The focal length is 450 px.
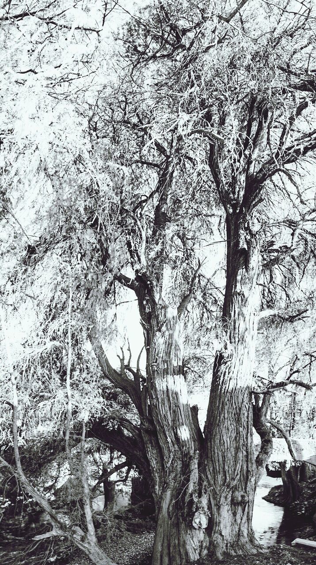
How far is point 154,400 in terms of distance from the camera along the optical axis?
20.5ft

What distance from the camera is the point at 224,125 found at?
6.55m

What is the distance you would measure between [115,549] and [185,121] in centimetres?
773

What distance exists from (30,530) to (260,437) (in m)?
4.98

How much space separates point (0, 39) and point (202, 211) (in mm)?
4107

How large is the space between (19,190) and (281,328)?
4.89 m

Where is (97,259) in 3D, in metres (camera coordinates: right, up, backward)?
(-0.89, 0.34, -6.66)

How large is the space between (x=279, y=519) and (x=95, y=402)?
787 cm

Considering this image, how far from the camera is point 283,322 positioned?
7.80m

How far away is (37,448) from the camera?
8141 millimetres

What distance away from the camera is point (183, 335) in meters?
7.47

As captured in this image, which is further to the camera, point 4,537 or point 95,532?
point 4,537

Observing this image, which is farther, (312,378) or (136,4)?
(312,378)

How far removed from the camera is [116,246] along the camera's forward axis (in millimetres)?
6523

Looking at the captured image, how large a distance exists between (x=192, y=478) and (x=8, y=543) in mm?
5178

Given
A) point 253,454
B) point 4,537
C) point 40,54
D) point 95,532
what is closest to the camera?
point 40,54

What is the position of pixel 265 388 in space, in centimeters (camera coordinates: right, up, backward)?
(167, -164, -696)

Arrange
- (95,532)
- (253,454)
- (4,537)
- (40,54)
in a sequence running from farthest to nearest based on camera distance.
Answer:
(4,537)
(95,532)
(253,454)
(40,54)

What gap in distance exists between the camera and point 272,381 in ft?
25.1

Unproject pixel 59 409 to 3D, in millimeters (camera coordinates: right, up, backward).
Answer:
(-1627, -2095, -7383)

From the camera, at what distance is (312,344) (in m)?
7.89

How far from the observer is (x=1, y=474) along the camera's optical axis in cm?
816

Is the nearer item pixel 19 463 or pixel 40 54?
pixel 40 54
